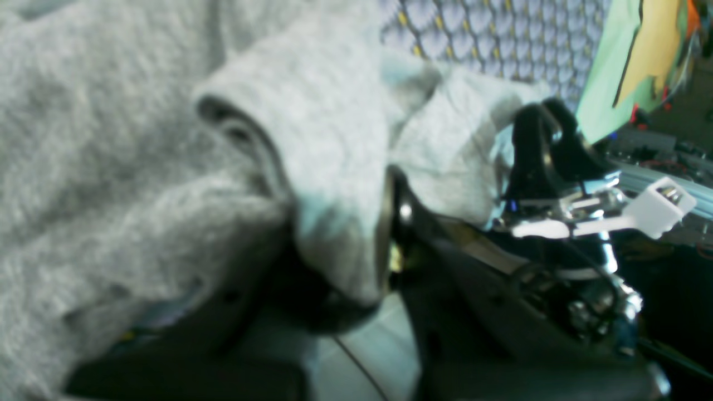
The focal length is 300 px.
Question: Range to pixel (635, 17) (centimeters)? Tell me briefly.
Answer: Looking through the camera, pixel (635, 17) is about 51.3 cm away.

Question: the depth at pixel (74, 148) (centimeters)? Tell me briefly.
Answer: The estimated depth of pixel (74, 148) from the camera is 10.5 cm.

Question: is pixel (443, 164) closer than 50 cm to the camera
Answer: yes

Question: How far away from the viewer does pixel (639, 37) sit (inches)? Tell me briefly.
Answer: From where the picture was taken, pixel (639, 37) is about 22.4 in away.

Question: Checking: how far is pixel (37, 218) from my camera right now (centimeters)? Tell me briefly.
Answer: The distance from the camera to pixel (37, 218) is 10.6 cm.

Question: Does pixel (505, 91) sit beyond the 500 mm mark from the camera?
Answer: no

